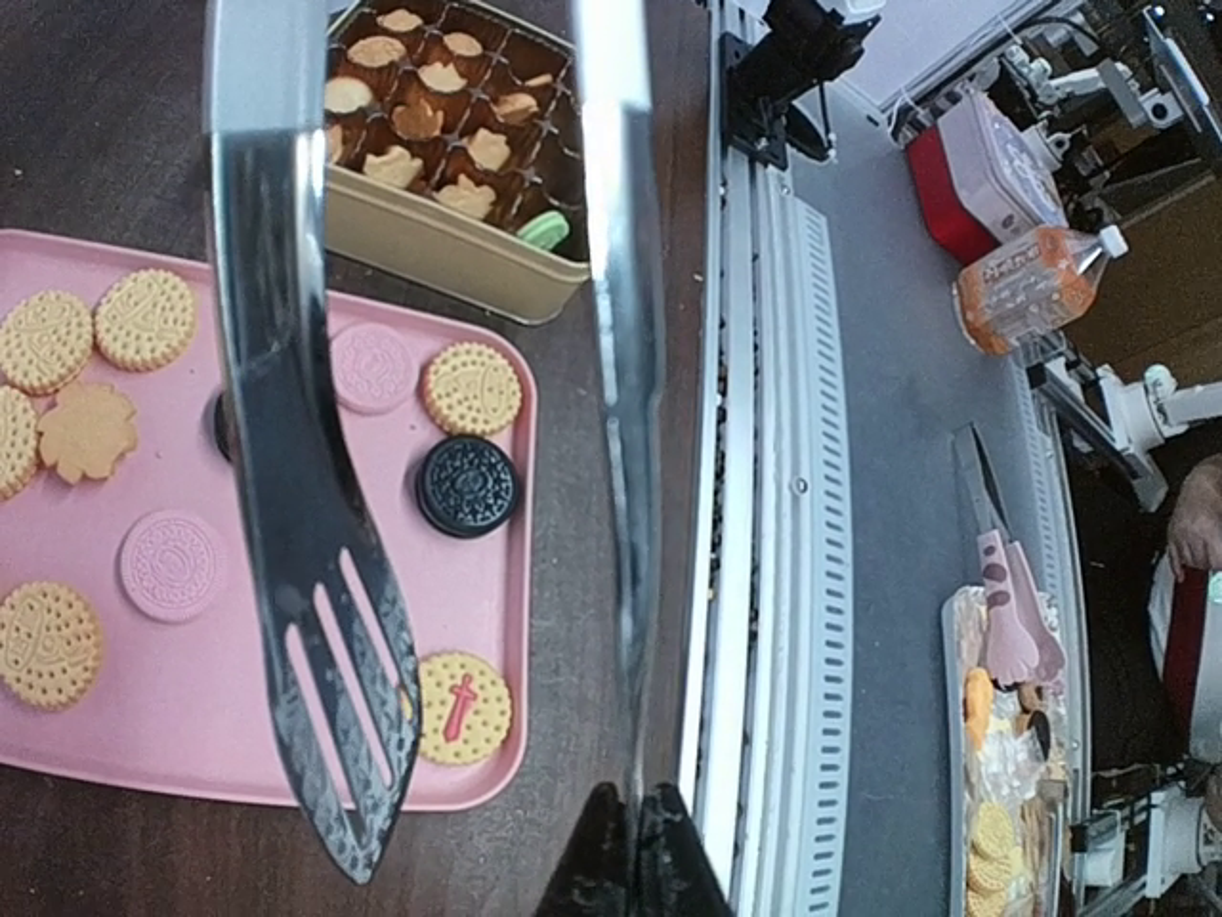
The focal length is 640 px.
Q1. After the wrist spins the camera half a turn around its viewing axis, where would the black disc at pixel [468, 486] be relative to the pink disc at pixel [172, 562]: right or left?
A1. left

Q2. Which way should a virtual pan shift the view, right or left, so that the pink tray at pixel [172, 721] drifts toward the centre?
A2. left

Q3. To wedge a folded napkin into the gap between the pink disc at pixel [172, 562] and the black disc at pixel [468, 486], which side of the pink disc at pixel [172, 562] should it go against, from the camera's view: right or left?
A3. right

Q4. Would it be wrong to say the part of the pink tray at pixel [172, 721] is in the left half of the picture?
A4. no

